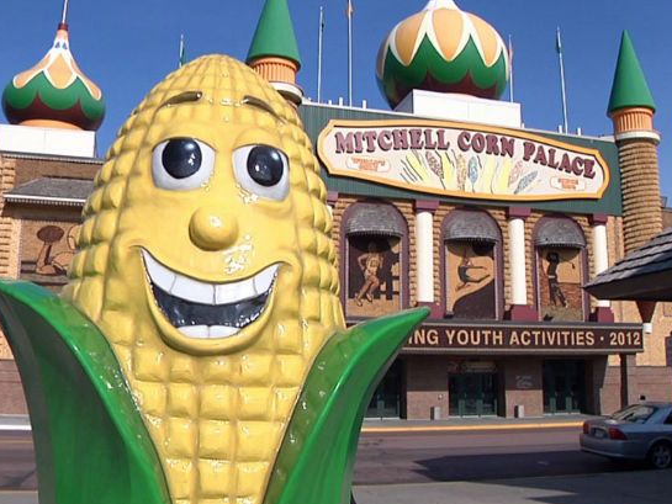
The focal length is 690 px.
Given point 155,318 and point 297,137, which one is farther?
point 297,137

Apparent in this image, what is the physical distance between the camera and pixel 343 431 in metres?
3.06

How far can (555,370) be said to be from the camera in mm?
28170

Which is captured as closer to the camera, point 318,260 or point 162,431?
point 162,431

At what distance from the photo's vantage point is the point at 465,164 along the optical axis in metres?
27.2

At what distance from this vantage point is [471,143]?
27.3m

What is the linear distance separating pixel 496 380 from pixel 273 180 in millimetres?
25525

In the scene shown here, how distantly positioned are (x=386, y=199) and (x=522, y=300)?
6655mm

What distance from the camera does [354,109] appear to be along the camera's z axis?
26344 mm

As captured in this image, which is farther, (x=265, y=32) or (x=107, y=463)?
(x=265, y=32)

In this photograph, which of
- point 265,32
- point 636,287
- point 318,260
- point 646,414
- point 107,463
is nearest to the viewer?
point 107,463

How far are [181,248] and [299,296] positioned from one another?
23.2 inches

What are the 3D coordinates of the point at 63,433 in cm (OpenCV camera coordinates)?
(-113, 75, 287)

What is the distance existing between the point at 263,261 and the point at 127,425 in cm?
91

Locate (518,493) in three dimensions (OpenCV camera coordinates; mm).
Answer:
(2709, 3588, 10364)

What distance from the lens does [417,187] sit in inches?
1042

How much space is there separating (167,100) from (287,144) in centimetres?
67

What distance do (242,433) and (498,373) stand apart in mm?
25523

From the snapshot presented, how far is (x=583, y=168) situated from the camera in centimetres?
2888

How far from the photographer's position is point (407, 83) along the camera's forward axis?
92.0 feet

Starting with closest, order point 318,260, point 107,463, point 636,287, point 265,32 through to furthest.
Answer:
point 107,463
point 318,260
point 636,287
point 265,32

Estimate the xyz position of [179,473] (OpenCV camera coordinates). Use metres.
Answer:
(-0.66, 0.94, 2.92)

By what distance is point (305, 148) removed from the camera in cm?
382
